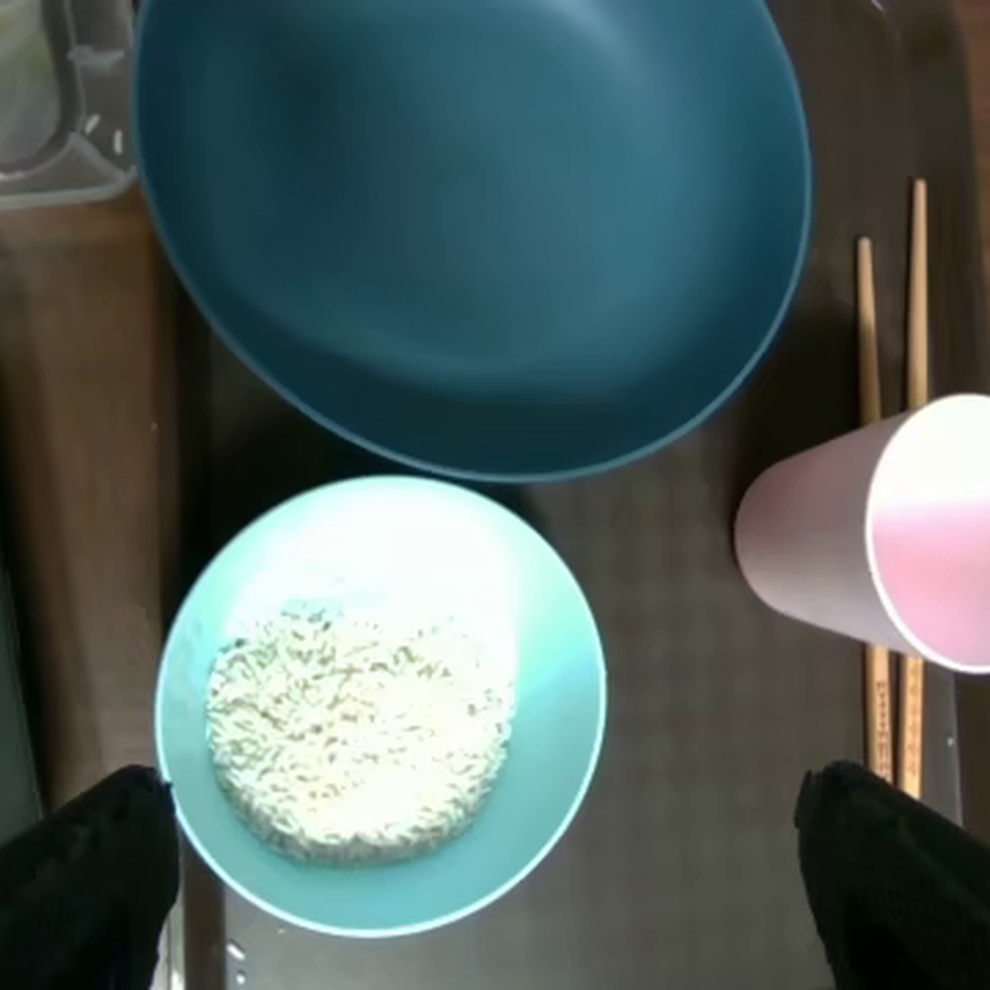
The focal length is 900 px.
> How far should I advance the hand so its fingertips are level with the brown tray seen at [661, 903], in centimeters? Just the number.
14.0
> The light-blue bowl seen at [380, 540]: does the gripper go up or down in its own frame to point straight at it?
down
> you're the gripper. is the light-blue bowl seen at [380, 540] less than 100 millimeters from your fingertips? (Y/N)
N
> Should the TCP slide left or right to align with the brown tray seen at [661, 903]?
right
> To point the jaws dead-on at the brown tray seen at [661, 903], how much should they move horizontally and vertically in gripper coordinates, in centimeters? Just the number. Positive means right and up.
6.2, -18.5
